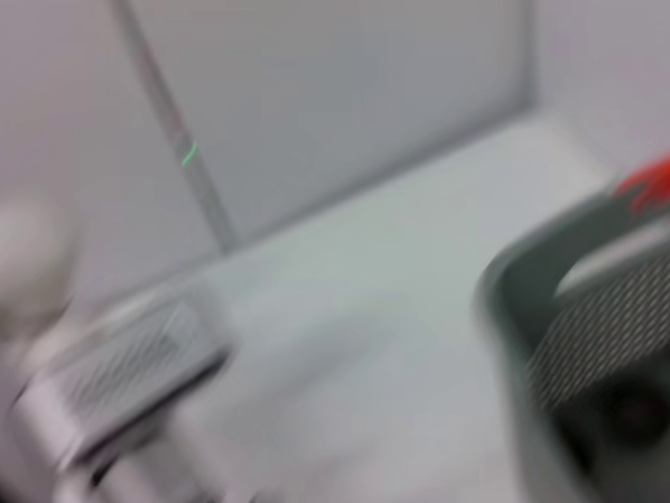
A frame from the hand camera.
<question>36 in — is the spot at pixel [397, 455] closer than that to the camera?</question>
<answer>yes</answer>
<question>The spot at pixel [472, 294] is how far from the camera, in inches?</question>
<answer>24 in</answer>
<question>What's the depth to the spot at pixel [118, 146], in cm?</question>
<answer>66 cm</answer>
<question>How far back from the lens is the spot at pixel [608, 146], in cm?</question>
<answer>68 cm</answer>
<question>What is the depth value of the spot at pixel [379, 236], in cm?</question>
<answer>67 cm</answer>
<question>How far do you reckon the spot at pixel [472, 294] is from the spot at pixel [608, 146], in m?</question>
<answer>0.23 m</answer>
